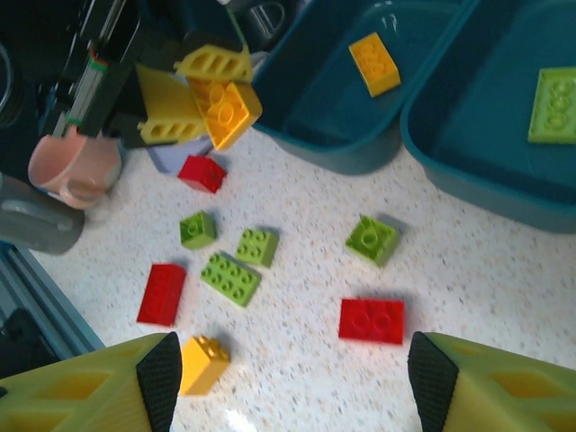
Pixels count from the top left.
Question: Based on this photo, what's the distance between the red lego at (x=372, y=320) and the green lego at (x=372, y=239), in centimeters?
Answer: 7 cm

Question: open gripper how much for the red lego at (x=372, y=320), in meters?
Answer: 0.03 m

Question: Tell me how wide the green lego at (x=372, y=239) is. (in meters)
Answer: 0.04 m

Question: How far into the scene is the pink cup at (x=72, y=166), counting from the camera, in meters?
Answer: 0.44 m

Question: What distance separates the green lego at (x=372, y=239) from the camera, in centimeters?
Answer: 29 cm

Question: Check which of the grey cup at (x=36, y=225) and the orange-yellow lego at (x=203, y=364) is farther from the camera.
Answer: The grey cup

